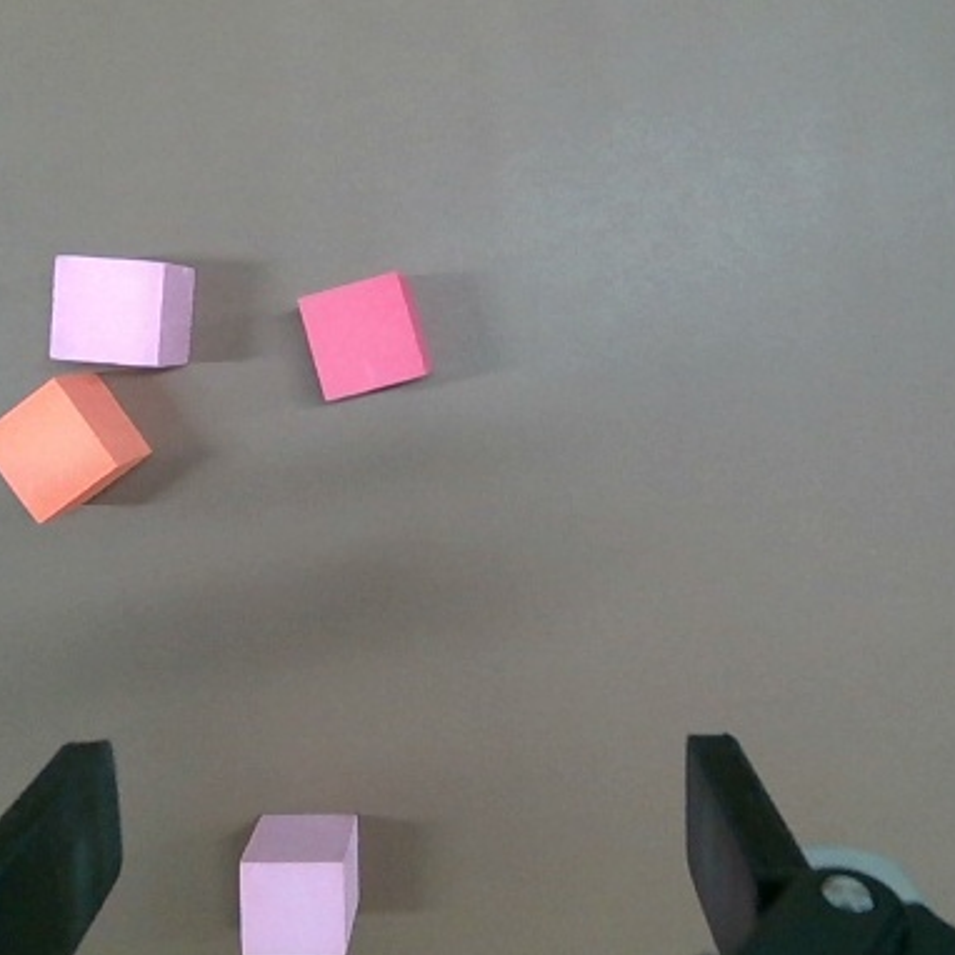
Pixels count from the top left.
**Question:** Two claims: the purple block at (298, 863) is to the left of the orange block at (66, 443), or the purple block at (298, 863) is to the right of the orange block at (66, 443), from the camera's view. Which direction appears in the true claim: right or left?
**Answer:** right

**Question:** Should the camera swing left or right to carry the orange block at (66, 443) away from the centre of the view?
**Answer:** right

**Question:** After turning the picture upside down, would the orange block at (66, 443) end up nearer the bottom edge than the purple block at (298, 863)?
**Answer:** yes

